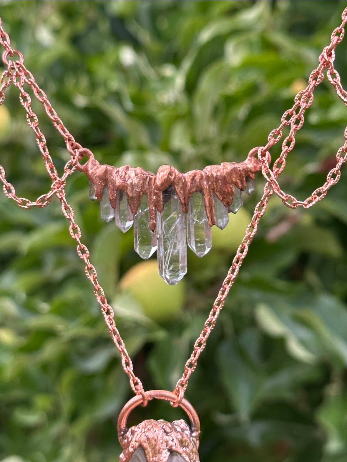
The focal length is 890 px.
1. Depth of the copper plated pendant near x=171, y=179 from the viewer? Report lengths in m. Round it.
0.26
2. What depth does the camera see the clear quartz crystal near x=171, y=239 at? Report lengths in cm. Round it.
26
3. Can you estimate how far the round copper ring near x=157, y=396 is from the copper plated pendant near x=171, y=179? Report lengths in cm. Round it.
6
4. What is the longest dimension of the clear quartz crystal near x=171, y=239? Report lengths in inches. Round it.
1
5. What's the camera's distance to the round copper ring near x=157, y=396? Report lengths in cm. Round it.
26
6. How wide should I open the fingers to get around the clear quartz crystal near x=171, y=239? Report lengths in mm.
8
